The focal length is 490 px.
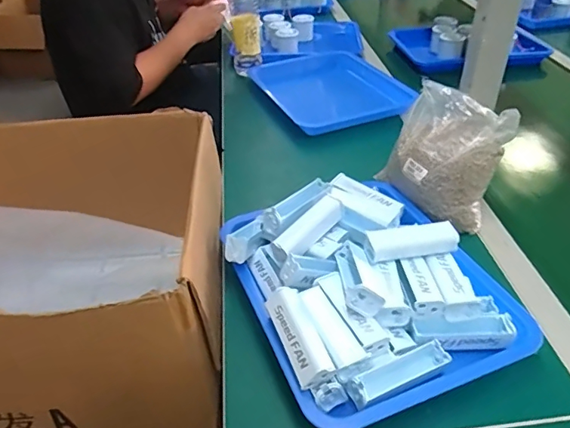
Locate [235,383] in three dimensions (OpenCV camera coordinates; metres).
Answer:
(-0.050, 0.173, 0.493)

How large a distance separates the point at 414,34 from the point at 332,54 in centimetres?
26.7

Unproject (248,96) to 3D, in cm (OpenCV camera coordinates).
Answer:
(-8.2, -26.7, 109.8)

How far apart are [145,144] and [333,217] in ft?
1.194

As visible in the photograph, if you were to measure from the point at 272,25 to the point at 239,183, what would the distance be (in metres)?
0.548

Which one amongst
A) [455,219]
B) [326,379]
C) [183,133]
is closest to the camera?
[326,379]

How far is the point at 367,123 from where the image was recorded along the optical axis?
0.921 m

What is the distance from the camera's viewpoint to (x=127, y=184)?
2.731 feet

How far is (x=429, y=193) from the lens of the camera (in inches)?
25.52

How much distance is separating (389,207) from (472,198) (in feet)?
0.366

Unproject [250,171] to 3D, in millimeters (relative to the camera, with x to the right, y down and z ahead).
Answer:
(-67, -82, 935)

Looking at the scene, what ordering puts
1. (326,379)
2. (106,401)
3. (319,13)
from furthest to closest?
(319,13), (106,401), (326,379)

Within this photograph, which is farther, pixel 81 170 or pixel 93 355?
pixel 81 170

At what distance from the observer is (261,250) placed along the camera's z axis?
1.994 feet

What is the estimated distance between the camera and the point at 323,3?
152.0cm

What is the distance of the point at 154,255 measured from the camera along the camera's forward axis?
883 millimetres

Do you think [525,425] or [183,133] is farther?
[183,133]

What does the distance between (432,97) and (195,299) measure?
0.430 meters

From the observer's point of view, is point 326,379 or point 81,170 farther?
point 81,170

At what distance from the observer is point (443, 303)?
0.499 m

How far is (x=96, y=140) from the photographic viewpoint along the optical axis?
2.550ft

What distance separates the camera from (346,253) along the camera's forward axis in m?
0.572

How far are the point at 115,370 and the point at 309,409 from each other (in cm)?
22.7
